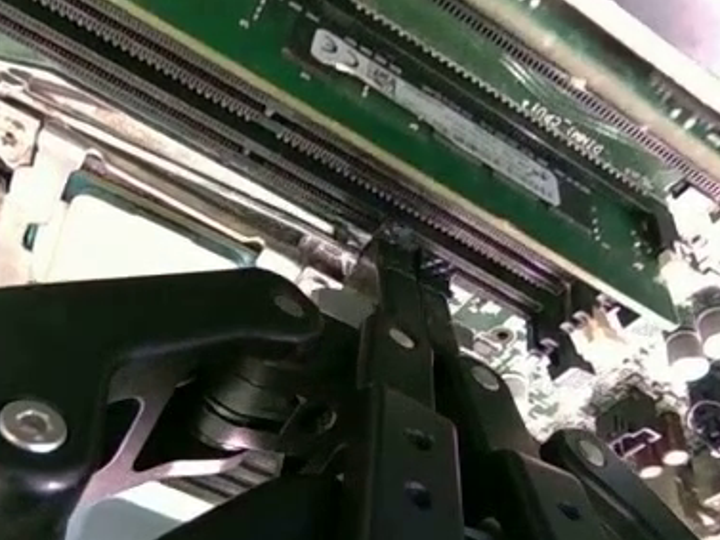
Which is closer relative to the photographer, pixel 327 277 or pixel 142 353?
pixel 142 353

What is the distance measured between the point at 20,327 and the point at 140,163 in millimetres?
76

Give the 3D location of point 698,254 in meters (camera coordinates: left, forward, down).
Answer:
(-0.068, 0.156, -0.003)

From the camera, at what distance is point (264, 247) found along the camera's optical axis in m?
0.160

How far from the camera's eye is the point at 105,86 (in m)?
0.142

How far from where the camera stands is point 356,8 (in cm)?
12.8

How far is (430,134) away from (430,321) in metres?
0.031

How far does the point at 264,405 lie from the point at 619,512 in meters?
0.052

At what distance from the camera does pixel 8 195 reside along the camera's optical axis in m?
0.157

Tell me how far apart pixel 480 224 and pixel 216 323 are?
68 millimetres

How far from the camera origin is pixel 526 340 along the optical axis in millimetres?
162

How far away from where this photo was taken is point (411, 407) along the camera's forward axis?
95 millimetres

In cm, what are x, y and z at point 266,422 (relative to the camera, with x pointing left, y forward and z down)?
(1.4, 11.0, 2.2)

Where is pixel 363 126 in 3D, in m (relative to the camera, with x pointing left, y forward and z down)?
(0.000, 0.110, -0.020)

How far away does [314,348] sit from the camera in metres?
0.111

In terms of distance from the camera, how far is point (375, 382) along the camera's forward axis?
0.330ft

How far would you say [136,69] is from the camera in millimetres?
139

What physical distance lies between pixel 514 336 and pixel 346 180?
5.7 cm

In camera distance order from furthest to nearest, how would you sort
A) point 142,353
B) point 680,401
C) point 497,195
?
point 680,401, point 497,195, point 142,353

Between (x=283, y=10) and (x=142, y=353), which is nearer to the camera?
(x=142, y=353)

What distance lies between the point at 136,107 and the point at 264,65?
0.161ft

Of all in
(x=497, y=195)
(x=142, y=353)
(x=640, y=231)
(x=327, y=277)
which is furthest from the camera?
(x=327, y=277)

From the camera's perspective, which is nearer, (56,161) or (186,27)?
(186,27)
